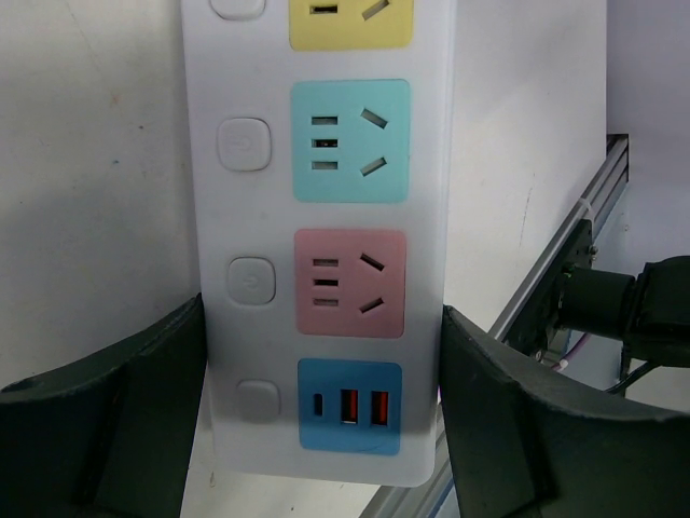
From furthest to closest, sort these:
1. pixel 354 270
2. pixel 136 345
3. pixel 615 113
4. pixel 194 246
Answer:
1. pixel 615 113
2. pixel 194 246
3. pixel 354 270
4. pixel 136 345

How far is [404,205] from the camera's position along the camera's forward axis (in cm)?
11.7

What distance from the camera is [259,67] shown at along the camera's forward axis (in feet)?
0.37

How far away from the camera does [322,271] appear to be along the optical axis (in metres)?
0.12

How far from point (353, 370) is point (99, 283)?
83mm

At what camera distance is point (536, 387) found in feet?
0.26

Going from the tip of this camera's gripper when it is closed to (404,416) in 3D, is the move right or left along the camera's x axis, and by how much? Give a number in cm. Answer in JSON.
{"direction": "right", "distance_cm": 2.5}

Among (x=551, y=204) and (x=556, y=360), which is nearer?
(x=551, y=204)

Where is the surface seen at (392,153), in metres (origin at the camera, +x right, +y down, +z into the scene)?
(0.013, -0.029, 0.114)

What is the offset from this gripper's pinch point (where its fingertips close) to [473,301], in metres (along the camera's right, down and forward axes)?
(0.102, 0.012, 0.163)

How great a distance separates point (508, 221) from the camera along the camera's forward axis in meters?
0.33

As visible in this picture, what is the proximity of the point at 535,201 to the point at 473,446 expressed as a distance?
31.7cm

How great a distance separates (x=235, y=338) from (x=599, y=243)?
1.788 feet

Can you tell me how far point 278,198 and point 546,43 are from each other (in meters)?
0.32

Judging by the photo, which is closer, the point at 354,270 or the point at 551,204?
the point at 354,270

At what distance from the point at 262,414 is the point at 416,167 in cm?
9.3

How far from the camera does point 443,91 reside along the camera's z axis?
4.30 inches

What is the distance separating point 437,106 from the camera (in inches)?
4.32

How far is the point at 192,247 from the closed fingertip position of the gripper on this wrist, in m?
0.05

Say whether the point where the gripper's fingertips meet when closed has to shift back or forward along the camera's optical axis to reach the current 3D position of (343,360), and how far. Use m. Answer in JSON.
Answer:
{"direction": "back", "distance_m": 0.019}

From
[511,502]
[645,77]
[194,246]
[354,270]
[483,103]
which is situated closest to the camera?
[511,502]

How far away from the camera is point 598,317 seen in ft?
1.25

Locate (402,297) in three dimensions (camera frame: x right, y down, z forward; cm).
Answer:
(1.7, 1.0, 12.3)

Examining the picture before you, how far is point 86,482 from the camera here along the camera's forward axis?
73mm

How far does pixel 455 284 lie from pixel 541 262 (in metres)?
0.16

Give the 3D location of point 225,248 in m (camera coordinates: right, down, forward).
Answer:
(-0.036, -0.004, 0.128)
